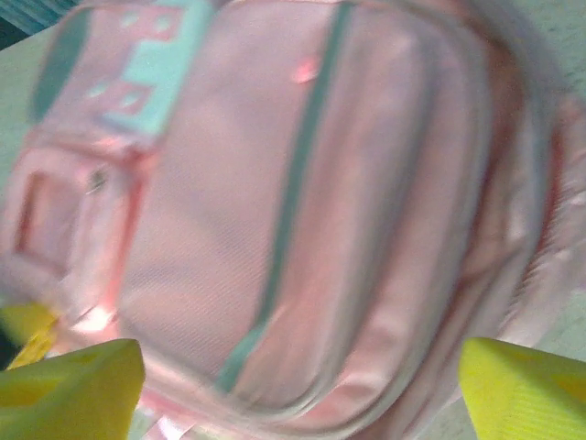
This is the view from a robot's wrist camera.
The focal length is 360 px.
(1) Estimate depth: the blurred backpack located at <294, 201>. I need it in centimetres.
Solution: about 17.9 cm
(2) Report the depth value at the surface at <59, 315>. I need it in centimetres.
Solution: about 24.8 cm
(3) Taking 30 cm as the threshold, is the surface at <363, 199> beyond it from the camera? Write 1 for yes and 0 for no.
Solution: 0
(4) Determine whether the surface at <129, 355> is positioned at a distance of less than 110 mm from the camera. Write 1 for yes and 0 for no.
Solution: 1
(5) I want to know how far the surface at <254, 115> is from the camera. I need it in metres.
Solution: about 0.200 m
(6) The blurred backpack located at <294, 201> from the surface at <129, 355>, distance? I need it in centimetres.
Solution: about 11.0 cm
